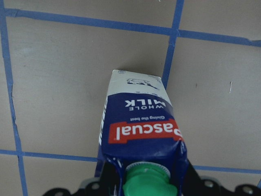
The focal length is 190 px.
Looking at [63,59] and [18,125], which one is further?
[18,125]

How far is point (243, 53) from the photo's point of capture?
27.8cm

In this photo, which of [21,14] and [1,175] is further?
[1,175]

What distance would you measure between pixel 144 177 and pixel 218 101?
236 mm

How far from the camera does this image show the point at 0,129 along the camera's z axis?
32.6 centimetres

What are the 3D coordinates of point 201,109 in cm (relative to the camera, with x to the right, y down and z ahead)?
(11.5, 2.1, 31.5)

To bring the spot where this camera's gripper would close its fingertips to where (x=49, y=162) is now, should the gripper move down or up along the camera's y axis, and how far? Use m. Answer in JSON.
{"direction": "down", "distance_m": 0.064}

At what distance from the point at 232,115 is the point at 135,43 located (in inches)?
8.04

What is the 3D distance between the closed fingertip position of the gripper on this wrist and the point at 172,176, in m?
0.034

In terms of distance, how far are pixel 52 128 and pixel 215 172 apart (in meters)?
0.320

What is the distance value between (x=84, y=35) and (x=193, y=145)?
0.861 ft

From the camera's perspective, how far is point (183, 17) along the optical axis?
25.8 centimetres

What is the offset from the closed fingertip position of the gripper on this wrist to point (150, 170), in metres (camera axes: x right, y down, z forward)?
(0.001, -0.013, -0.038)

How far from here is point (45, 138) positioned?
33.4 centimetres

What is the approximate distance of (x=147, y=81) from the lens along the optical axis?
23.6cm

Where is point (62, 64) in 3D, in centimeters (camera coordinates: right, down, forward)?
(-10.5, -4.8, 28.2)

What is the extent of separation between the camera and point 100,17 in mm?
257

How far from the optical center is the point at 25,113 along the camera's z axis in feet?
1.031

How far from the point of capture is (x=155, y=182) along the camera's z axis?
0.119 metres

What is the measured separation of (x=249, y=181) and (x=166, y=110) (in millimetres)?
347

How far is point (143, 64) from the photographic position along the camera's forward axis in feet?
0.930

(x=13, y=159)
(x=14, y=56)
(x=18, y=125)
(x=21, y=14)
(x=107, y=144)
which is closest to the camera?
(x=107, y=144)

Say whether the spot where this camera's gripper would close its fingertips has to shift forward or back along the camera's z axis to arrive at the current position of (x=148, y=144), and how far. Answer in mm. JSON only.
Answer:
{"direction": "back", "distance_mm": 33}

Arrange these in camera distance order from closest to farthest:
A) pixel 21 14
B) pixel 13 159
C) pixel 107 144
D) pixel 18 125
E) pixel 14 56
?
1. pixel 107 144
2. pixel 21 14
3. pixel 14 56
4. pixel 18 125
5. pixel 13 159

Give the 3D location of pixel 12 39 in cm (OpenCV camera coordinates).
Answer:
(-17.1, -8.2, 26.6)

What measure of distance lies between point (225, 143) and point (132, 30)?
10.23 inches

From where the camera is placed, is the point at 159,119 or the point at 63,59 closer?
the point at 159,119
